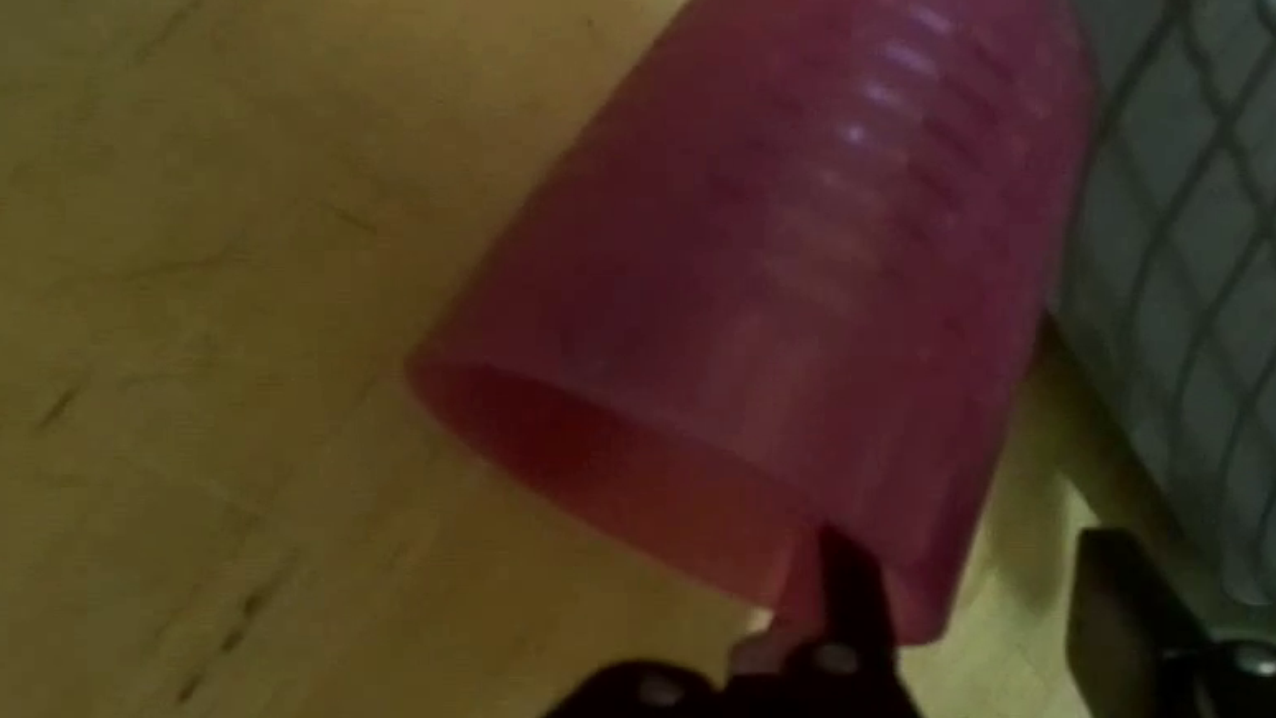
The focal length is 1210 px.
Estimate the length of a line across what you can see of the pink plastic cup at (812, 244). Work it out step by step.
Physical span ≈ 6.2 cm
Opposite edges: (611, 98), (1013, 390)
Span in the image = √((1013 - 611)² + (390 - 98)²) = 497 px
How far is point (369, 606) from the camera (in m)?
0.175
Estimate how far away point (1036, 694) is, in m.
0.296
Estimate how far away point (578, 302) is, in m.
0.133
